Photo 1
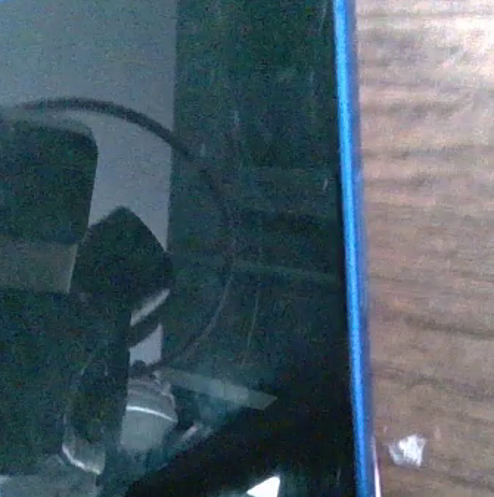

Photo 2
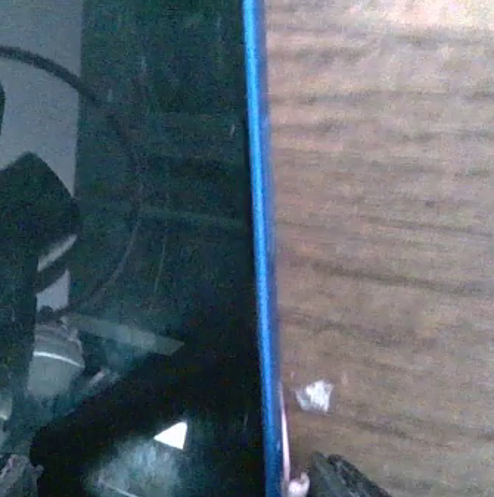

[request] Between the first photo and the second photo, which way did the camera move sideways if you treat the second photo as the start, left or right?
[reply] left
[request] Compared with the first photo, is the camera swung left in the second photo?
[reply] no
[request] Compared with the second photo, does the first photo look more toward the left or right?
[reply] left
